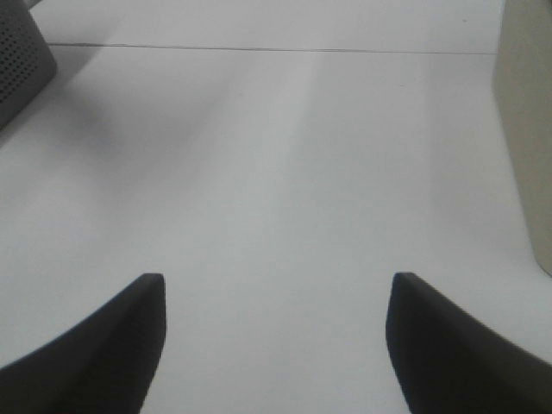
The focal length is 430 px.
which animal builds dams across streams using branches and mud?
Beavers build dams across streams using branches and mud.

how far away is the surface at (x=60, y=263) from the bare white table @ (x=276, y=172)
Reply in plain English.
The vector from the bare white table @ (x=276, y=172) to the surface at (x=60, y=263) has a length of 25.3 centimeters.

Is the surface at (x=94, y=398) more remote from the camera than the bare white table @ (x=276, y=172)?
no

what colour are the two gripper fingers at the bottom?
The gripper fingers are black.

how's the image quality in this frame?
a bit soft, but usable

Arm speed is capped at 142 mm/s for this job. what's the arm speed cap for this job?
142 mm/s

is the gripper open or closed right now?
open

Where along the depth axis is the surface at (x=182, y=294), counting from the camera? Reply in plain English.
Measured from the camera, the surface at (x=182, y=294) is 41.8 centimeters away.

